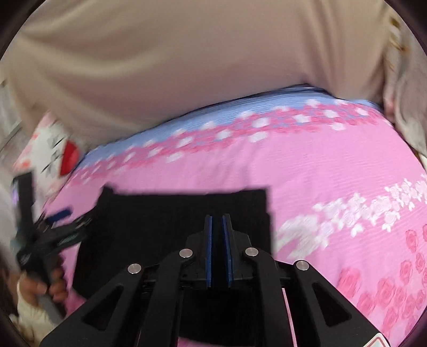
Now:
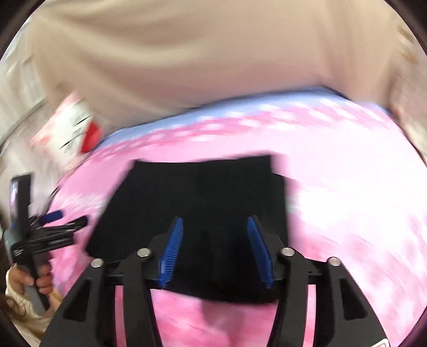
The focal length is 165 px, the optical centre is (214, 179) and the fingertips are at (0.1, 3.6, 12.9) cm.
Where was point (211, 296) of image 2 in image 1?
[195, 337]
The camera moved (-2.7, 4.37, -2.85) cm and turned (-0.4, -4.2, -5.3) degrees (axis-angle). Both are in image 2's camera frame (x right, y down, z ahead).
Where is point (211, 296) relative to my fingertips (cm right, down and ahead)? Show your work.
Same point in image 1: (195, 337)
Lens distortion: too large to triangulate
Estimated depth ≈ 15.0 cm
Right of the camera ≈ -0.3 cm
Down from the camera ≈ 12.9 cm
From the fingertips = (right, down, depth) - fingertips = (-0.3, 12.9, 15.0) - (0.1, 3.6, 12.9) = (-0.4, 9.3, 2.1) cm
Between the fingers? no
